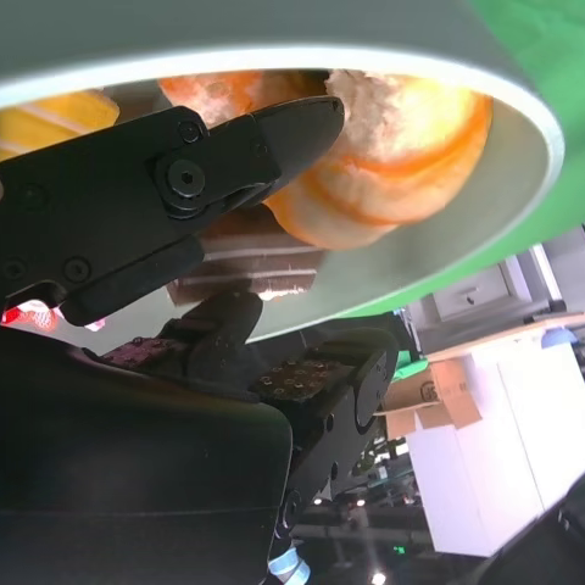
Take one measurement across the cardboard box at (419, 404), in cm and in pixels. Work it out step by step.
Actual size ~ 48.0 cm
Opposite edges: (384, 416), (468, 388)
Apparent size = sqrt((468 - 384)**2 + (416 - 388)**2) = 89 px
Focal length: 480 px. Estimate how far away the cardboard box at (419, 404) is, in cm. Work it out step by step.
Depth = focal length * actual size / apparent size = 480 * 48.0 / 89 = 258.9 cm
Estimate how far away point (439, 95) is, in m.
0.109
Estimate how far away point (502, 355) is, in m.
2.370
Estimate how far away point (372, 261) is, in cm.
20.5
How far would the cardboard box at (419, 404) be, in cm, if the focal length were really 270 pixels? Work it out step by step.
Depth = focal length * actual size / apparent size = 270 * 48.0 / 89 = 145.6 cm
